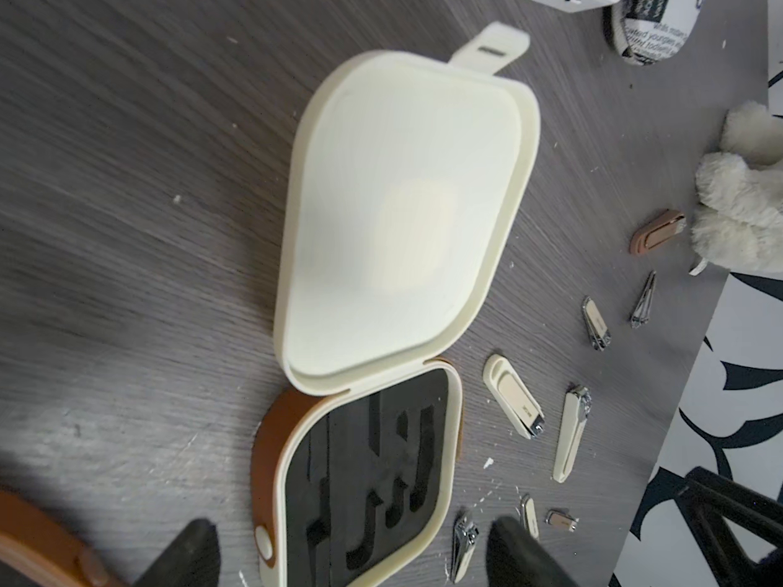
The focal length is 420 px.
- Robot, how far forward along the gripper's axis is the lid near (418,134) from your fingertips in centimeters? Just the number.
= 7.3
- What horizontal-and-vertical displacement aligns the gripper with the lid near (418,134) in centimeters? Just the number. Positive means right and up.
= (2.3, 7.5)
